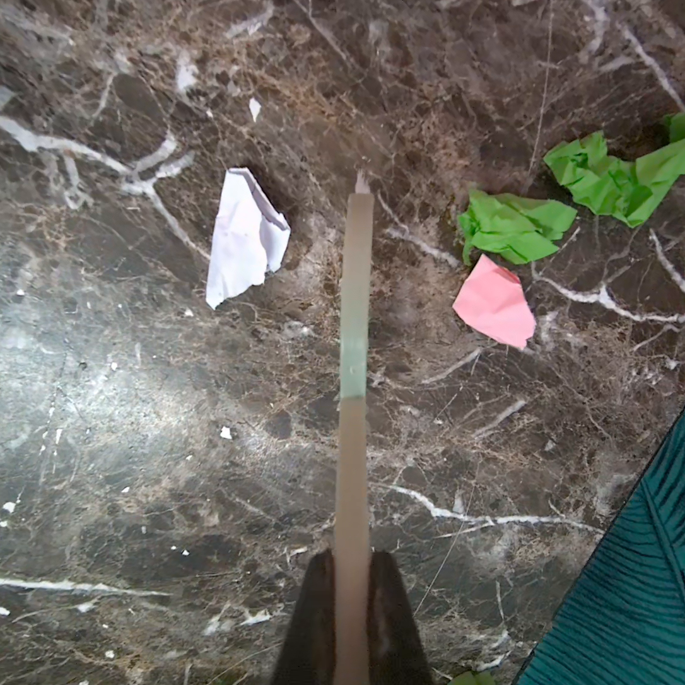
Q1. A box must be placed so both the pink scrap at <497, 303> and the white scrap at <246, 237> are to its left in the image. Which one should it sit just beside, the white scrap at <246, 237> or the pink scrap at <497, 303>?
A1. the pink scrap

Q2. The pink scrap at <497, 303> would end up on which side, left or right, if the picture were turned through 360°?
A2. right

